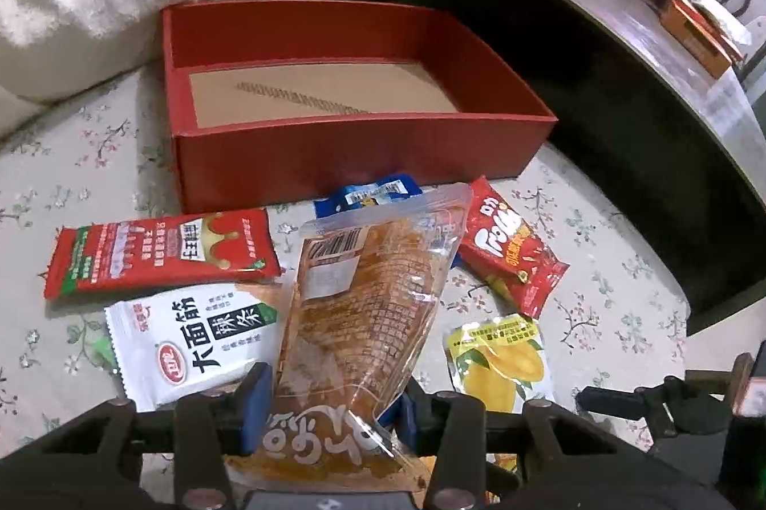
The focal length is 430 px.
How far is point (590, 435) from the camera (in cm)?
7.5
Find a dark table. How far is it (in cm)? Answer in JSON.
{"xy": [611, 51], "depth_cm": 27.8}
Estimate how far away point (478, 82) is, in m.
0.36
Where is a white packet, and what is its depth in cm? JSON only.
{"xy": [199, 341], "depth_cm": 20.3}
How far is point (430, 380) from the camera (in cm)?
24.2
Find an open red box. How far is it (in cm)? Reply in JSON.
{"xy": [360, 153], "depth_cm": 26.2}
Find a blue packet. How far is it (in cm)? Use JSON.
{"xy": [371, 193], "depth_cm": 28.2}
